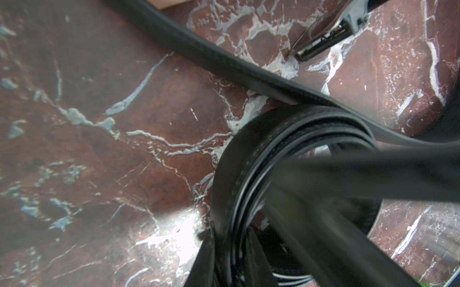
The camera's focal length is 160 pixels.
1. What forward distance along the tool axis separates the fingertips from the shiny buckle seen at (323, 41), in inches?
2.2
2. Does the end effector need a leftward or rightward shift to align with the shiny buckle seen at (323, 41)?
right
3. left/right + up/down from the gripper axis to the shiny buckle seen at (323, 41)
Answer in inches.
right: 2.3, up: 3.8
